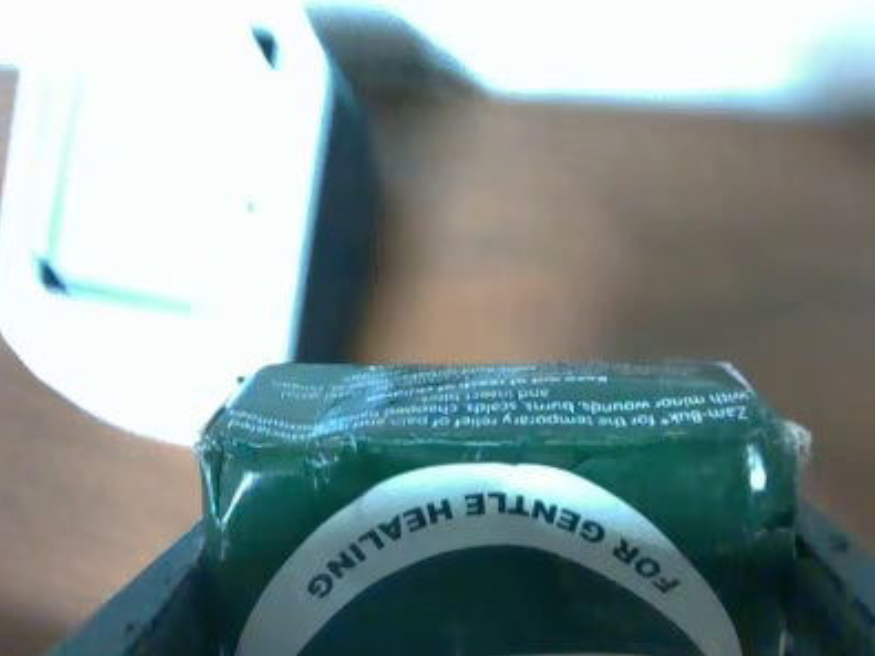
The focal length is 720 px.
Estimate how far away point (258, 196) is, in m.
0.19
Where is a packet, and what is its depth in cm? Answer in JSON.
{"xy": [497, 528], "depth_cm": 7.1}
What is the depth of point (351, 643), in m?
0.07
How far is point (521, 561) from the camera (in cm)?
7.2
